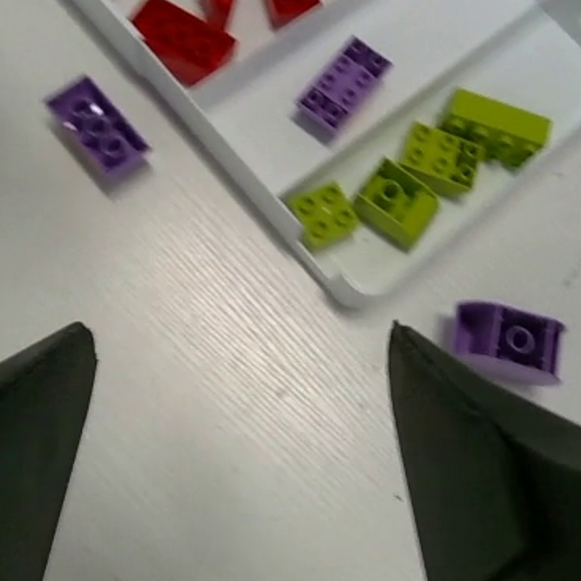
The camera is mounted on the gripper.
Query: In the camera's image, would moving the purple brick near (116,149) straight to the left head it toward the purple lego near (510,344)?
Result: no
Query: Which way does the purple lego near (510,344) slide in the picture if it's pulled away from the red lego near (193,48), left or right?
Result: right
